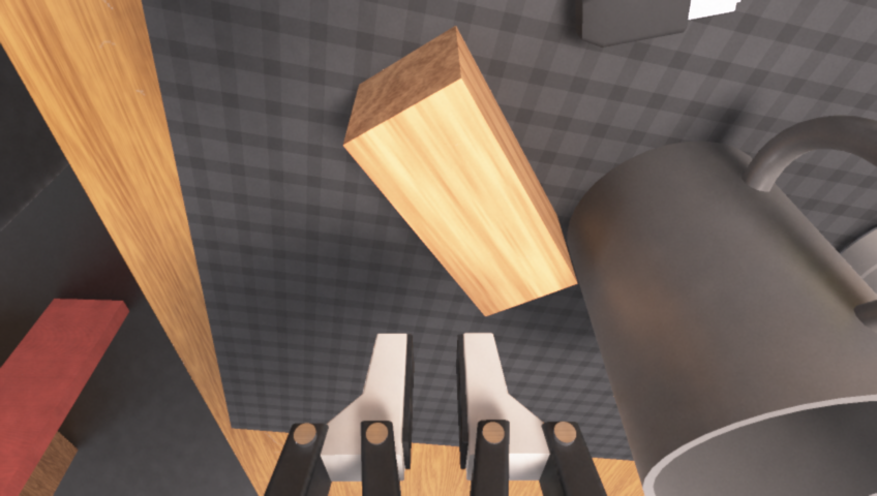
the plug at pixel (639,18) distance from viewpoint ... 13.9 centimeters.
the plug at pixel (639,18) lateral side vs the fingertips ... Right.
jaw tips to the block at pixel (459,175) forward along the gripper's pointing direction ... 4.9 centimeters.
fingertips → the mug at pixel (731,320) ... 8.2 centimeters.
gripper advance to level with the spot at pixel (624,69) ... 9.1 centimeters.
